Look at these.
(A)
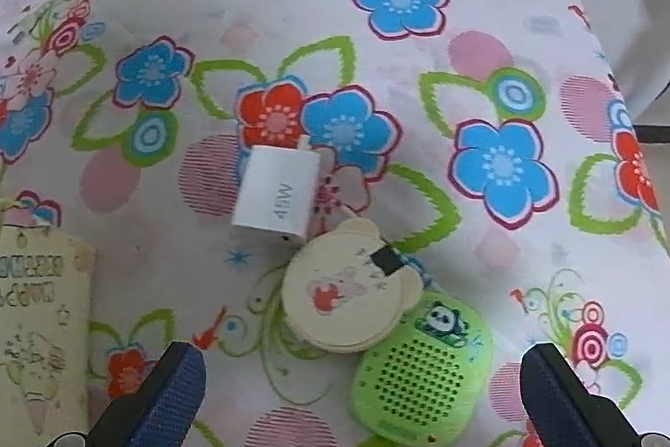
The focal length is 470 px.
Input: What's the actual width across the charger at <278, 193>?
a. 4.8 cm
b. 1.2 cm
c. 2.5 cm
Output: a
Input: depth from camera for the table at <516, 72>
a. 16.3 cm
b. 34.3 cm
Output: b
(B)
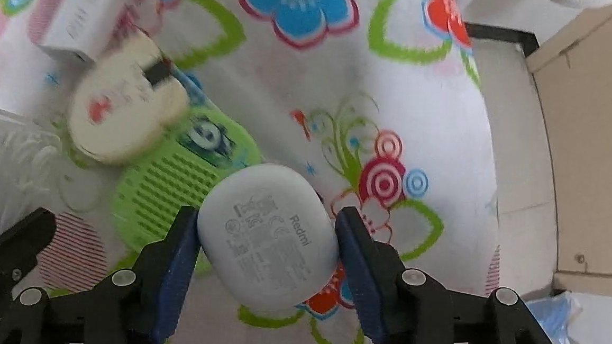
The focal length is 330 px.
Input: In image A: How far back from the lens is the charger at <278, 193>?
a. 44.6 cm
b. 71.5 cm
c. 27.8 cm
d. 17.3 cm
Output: c
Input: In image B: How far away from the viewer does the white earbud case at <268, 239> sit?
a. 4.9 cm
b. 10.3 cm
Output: b
